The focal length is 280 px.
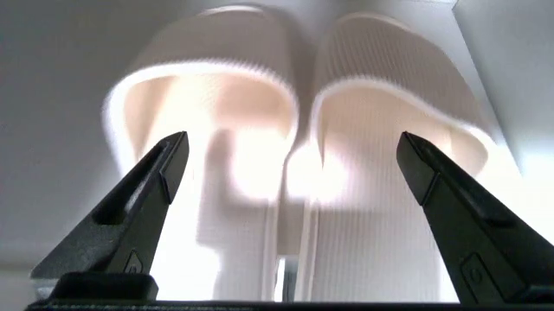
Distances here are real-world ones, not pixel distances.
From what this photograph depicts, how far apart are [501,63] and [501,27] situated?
27 mm

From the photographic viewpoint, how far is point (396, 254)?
0.433ft

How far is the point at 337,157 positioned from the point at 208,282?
0.086 meters

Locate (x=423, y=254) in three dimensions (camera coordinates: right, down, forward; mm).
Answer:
(70, 48, 134)

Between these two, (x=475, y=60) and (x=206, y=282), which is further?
(x=475, y=60)

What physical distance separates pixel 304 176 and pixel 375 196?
37 millimetres

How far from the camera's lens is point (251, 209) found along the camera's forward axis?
0.140 meters

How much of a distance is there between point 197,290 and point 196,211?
0.113 feet

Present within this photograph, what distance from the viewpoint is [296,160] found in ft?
0.493

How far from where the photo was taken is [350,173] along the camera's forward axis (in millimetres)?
146

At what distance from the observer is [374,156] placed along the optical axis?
0.149 m

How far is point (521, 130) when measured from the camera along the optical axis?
17.7cm

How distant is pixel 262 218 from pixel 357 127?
0.228 feet

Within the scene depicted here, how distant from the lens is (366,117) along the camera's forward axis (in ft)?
0.503

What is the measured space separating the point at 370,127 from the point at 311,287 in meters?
0.086

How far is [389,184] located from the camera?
145mm

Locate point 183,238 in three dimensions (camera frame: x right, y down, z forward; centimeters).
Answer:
(-4.2, 3.9, 12.9)

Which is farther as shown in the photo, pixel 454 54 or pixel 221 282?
pixel 454 54

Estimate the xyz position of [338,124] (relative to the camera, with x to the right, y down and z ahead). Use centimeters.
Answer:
(3.4, -1.6, 15.3)

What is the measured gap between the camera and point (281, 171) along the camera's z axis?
0.148 metres

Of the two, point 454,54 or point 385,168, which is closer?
point 385,168
